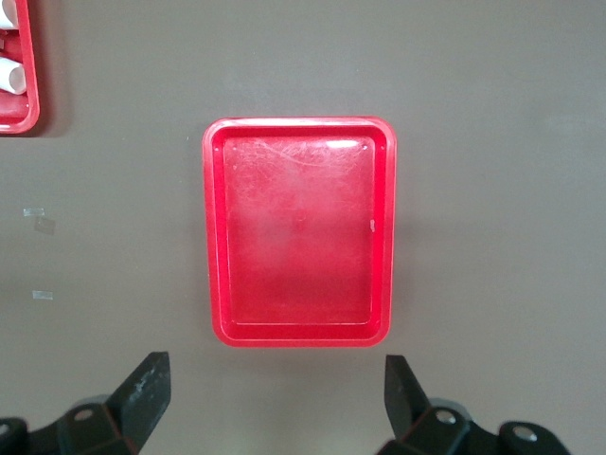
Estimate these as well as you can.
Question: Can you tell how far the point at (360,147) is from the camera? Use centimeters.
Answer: 52.9 centimeters.

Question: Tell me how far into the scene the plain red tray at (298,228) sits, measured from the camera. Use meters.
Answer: 0.552 meters or so.

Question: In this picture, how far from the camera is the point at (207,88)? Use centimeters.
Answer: 52.0 centimeters or so.

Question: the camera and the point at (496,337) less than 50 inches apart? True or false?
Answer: True

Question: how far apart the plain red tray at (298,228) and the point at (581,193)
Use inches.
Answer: Estimated: 16.6 inches.

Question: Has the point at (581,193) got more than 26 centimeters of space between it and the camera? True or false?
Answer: True

